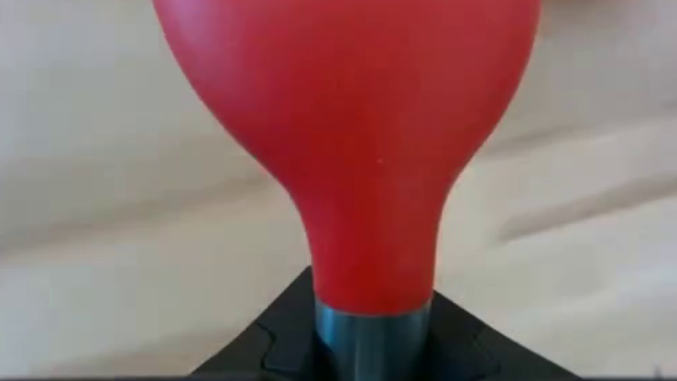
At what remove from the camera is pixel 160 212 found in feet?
0.596

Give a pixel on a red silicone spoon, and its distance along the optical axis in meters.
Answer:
(346, 123), 0.064 meters

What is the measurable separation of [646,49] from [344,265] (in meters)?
0.242

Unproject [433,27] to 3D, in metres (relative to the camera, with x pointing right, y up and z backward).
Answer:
(0.013, 0.023, -0.063)

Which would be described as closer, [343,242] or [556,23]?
[343,242]

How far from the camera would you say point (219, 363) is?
0.060 meters

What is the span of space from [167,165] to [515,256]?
16.8 cm

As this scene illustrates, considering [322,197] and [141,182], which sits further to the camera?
[141,182]

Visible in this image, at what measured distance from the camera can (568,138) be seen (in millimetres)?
225

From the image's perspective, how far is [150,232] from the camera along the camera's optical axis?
0.593ft

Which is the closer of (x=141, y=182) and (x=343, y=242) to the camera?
(x=343, y=242)

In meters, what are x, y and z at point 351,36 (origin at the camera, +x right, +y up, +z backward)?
(0.002, 0.021, -0.062)

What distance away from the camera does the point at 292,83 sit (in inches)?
2.50

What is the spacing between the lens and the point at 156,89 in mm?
181

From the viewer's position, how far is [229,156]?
0.617 ft

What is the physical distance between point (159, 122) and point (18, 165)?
0.189 ft

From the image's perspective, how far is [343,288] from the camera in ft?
0.228

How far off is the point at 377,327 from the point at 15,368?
0.583ft
